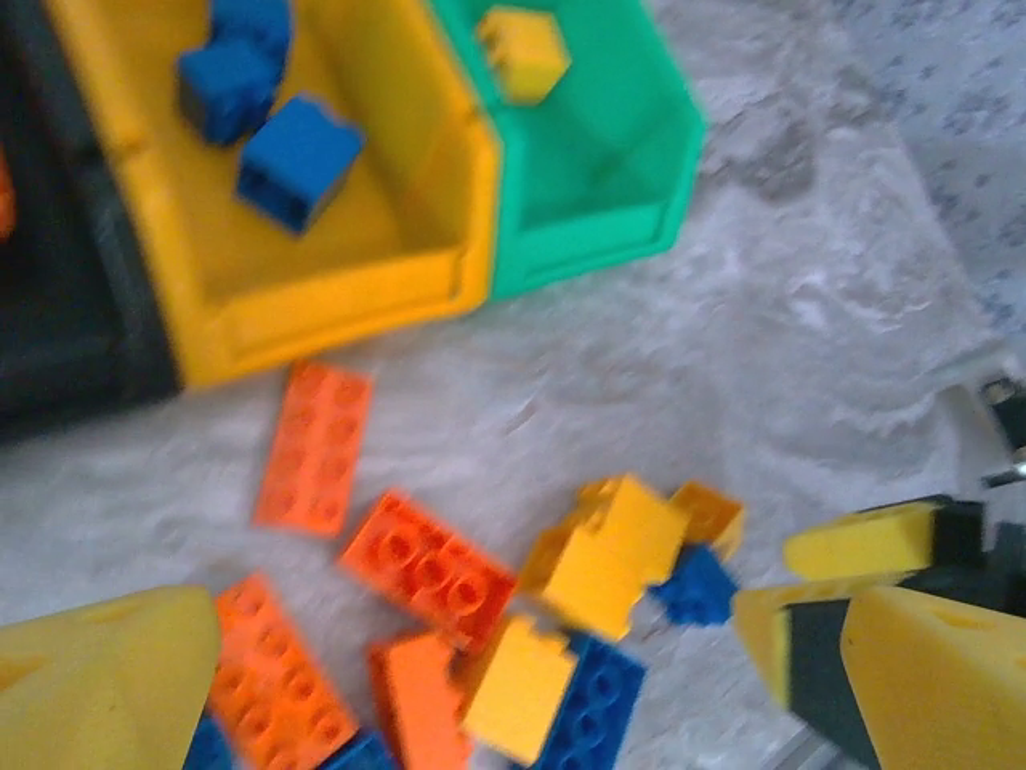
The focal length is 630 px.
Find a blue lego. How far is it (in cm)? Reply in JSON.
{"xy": [297, 159], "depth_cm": 24.1}
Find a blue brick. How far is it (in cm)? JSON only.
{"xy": [699, 589], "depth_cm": 27.4}
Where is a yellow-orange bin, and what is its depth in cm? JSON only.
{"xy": [254, 295], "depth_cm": 20.7}
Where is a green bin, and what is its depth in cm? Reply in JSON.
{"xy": [600, 161], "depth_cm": 34.1}
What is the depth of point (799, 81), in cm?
50.1
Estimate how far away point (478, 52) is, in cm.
23.9
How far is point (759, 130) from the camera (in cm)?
45.4
